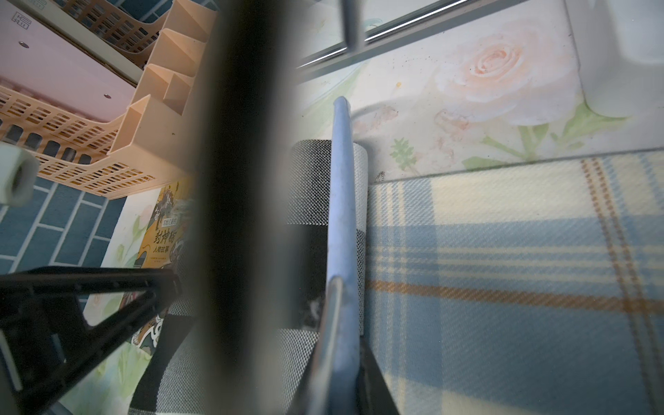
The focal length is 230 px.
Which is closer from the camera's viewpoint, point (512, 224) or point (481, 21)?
point (512, 224)

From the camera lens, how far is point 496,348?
5.76 inches

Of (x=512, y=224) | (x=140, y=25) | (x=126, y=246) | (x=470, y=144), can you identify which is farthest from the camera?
(x=140, y=25)

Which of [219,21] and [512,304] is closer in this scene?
[512,304]

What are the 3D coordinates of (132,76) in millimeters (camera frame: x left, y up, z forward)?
(330, 211, 379)

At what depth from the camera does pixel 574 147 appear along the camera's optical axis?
0.17 m

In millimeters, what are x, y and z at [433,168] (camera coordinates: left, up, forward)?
(-89, 39, 212)

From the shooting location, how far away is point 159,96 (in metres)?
0.39

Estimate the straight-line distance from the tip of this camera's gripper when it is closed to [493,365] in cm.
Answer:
11.5

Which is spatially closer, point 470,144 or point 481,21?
point 470,144

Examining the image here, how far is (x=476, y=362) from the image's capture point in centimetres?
14.9

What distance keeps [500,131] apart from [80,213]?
0.74m

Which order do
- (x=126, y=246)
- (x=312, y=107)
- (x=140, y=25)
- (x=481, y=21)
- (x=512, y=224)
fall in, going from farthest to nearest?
1. (x=140, y=25)
2. (x=126, y=246)
3. (x=312, y=107)
4. (x=481, y=21)
5. (x=512, y=224)

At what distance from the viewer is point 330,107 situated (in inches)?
11.88

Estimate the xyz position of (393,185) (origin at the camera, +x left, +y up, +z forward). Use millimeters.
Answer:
(-55, 26, 220)

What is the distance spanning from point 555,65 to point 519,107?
1.67 inches

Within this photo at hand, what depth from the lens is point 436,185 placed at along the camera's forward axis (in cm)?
20.2

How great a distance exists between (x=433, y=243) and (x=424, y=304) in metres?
0.04

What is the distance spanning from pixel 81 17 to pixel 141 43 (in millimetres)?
100

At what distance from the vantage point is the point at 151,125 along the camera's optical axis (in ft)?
1.10

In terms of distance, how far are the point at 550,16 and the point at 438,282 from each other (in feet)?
0.80

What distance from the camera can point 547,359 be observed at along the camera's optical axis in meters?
0.13

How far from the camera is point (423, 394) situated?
0.16 m

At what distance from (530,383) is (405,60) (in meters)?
0.29

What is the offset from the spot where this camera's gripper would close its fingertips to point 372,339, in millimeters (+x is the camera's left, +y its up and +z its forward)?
(-29, -40, 88)

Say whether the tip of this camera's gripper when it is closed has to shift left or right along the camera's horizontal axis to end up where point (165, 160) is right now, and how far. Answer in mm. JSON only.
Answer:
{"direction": "left", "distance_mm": 258}

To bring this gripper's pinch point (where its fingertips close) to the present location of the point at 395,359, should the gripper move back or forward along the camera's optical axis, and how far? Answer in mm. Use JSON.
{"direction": "forward", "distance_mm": 76}
